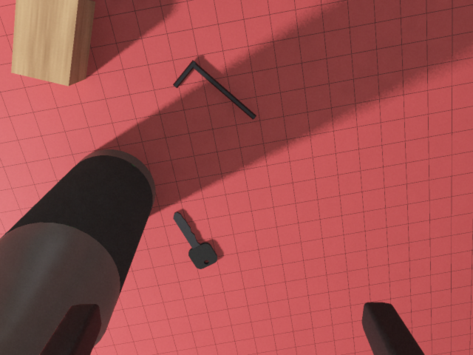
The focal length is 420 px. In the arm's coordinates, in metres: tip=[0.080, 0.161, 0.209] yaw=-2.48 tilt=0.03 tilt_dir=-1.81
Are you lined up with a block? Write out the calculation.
Block: at (52, 39)
Going straight down, the gripper lands at: (224, 125)
Error right in the picture ~ -0.101 m
Error up in the picture ~ 0.059 m
Picture right, in the arm's axes = (cos(yaw), sin(yaw)) = (cos(-2.48), sin(-2.48)) = (-0.789, -0.614)
Picture up, in the arm's axes = (-sin(yaw), cos(yaw)) = (0.614, -0.789)
Move = error right * picture right + error up * picture up = -0.101 * (-0.789, -0.614) + 0.059 * (0.614, -0.789) = (0.116, 0.015) m
New position = tip + move = (0.080, 0.161) + (0.116, 0.015) = (0.196, 0.176) m
Length of the move = sqrt(0.116**2 + 0.015**2) = 0.117 m
Lined up (within 0.02 m)? 0.117 >= 0.02, so no
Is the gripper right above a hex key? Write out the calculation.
Hex key: at (215, 83)
Going straight down, the gripper lands at: (224, 125)
Error right in the picture ~ -0.007 m
Error up in the picture ~ 0.030 m
Picture right, in the arm's axes = (cos(yaw), sin(yaw)) = (cos(-2.48), sin(-2.48)) = (-0.789, -0.614)
Picture up, in the arm's axes = (-sin(yaw), cos(yaw)) = (0.614, -0.789)
Move = error right * picture right + error up * picture up = -0.007 * (-0.789, -0.614) + 0.030 * (0.614, -0.789) = (0.024, -0.019) m
New position = tip + move = (0.080, 0.161) + (0.024, -0.019) = (0.104, 0.142) m
Length of the move = sqrt(0.024**2 + (-0.019)**2) = 0.031 m
Lined up (within 0.02 m)? 0.031 >= 0.02, so no
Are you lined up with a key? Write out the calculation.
Key: at (197, 248)
Going straight down, the gripper lands at: (224, 125)
Error right in the picture ~ -0.023 m
Error up in the picture ~ -0.098 m
Picture right, in the arm's axes = (cos(yaw), sin(yaw)) = (cos(-2.48), sin(-2.48)) = (-0.789, -0.614)
Picture up, in the arm's axes = (-sin(yaw), cos(yaw)) = (0.614, -0.789)
Move = error right * picture right + error up * picture up = -0.023 * (-0.789, -0.614) + (-0.098) * (0.614, -0.789) = (-0.042, 0.091) m
New position = tip + move = (0.080, 0.161) + (-0.042, 0.091) = (0.038, 0.252) m
Length of the move = sqrt((-0.042)**2 + 0.091**2) = 0.100 m
Lined up (within 0.02 m)? 0.100 >= 0.02, so no
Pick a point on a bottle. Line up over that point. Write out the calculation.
Bottle: at (72, 248)
Going straight down, the gripper lands at: (224, 125)
Error right in the picture ~ -0.067 m
Error up in the picture ~ -0.023 m
Picture right, in the arm's axes = (cos(yaw), sin(yaw)) = (cos(-2.48), sin(-2.48)) = (-0.789, -0.614)
Picture up, in the arm's axes = (-sin(yaw), cos(yaw)) = (0.614, -0.789)
Move = error right * picture right + error up * picture up = -0.067 * (-0.789, -0.614) + (-0.023) * (0.614, -0.789) = (0.039, 0.059) m
New position = tip + move = (0.080, 0.161) + (0.039, 0.059) = (0.119, 0.220) m
Length of the move = sqrt(0.039**2 + 0.059**2) = 0.071 m
Lined up before the move (within 0.02 m)? 0.071 >= 0.02, so no
